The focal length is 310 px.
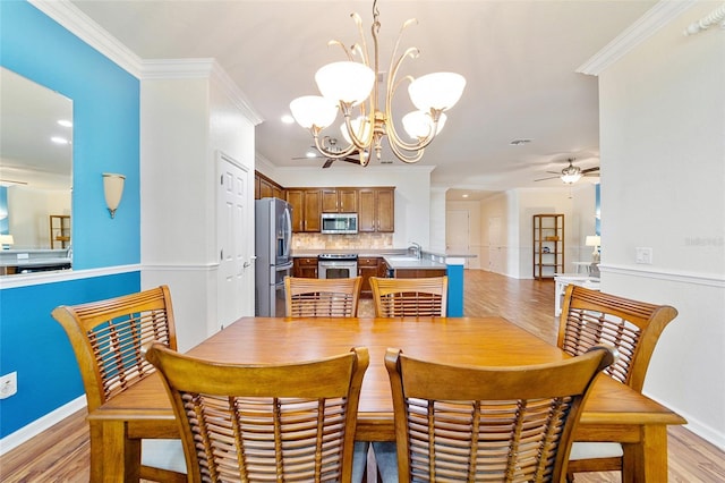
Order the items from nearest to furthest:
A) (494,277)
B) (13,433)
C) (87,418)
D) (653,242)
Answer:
1. (87,418)
2. (13,433)
3. (653,242)
4. (494,277)

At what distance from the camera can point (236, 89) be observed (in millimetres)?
2977

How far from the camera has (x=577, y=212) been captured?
8414 mm

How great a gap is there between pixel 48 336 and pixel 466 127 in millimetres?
4387

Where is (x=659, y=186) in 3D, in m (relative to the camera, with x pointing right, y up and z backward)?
(1.94, 0.36, -2.05)

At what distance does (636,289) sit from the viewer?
2.22 meters

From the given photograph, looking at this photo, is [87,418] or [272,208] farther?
[272,208]

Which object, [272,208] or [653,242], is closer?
[653,242]

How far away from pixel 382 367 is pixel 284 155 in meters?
4.95

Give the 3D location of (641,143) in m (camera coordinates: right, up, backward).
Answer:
(1.93, 0.68, -2.17)

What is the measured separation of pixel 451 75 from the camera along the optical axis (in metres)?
1.40

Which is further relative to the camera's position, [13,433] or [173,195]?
[173,195]

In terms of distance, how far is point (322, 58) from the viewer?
249 centimetres

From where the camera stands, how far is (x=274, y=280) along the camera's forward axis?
4.09 meters

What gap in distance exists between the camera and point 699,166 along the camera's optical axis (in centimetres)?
182

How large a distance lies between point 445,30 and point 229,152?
2.15m

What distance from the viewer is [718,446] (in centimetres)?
170

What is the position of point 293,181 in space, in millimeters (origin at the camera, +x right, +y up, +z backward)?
(-1390, 1206, -6359)

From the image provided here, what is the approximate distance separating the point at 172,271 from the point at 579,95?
164 inches

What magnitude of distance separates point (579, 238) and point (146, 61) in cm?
971

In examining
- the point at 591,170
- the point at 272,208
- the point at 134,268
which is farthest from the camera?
the point at 591,170

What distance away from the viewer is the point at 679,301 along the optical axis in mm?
1940

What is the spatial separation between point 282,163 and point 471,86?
3.96m
